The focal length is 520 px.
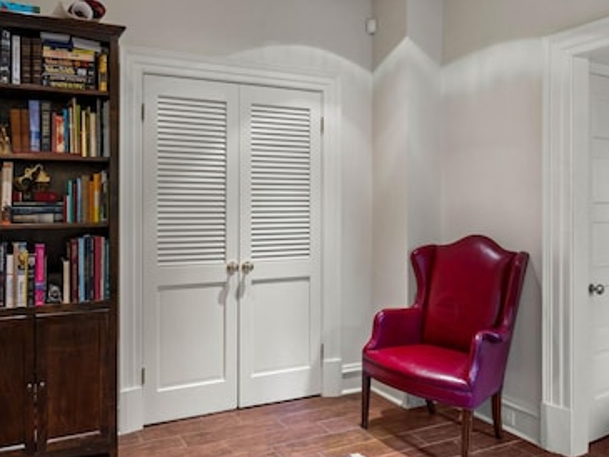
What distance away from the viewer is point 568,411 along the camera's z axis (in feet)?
9.93

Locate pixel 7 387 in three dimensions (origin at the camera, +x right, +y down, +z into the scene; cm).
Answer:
(-137, 74, 223)

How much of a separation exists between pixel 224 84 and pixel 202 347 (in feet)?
5.43

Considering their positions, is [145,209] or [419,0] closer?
[145,209]

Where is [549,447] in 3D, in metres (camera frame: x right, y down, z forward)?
(1.28, 1.17, 3.09)

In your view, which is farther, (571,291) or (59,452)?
(571,291)

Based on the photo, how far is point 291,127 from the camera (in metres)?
3.48

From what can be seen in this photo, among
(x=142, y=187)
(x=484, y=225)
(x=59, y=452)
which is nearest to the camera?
(x=59, y=452)

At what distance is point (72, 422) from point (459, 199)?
2.68 meters

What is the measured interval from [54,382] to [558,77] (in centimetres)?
303

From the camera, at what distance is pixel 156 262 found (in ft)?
9.85

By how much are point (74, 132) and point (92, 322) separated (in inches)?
37.1

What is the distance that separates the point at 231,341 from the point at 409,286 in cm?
123

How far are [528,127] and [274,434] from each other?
7.42 feet

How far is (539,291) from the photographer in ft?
10.4

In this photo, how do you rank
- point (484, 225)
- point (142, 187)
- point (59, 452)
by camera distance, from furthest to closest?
point (484, 225) > point (142, 187) > point (59, 452)

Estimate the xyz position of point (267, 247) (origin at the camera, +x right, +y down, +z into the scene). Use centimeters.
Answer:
(-26, 12, 342)

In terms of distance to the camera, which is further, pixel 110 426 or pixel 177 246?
pixel 177 246

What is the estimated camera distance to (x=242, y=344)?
3.34 meters

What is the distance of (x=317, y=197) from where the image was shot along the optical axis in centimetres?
361

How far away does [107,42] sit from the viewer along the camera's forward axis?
2.45 meters

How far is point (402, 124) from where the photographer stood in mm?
3579

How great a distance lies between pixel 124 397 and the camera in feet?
9.47
